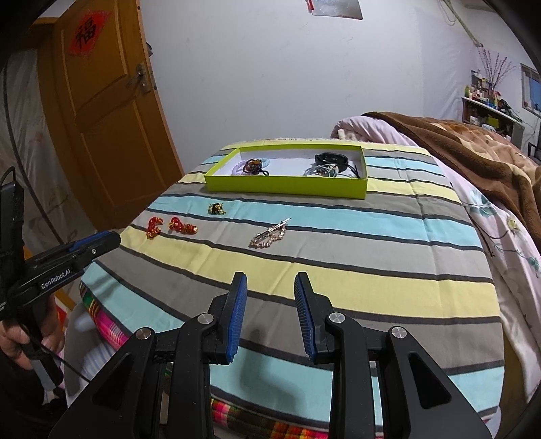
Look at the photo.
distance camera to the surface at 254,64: 1025 mm
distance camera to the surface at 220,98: 1148 mm
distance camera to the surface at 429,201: 248 mm
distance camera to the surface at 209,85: 1083 mm
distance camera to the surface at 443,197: 247 mm
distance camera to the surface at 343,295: 177 mm
